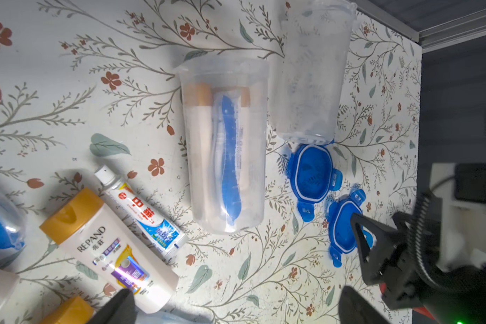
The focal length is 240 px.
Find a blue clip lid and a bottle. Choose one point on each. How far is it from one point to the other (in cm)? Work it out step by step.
Blue clip lid: at (341, 209), depth ≈ 38.7 cm
Bottle: at (85, 227), depth ≈ 18.0 cm
Offset in the image plane ≈ 29.0 cm
Depth offset = 38.7 - 18.0 = 20.7 cm
Total distance = √(offset in the image plane² + depth offset²) = √(29.0² + 20.7²) = 35.6 cm
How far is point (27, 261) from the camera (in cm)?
18.2
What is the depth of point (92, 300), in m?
0.207
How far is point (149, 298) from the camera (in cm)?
20.8
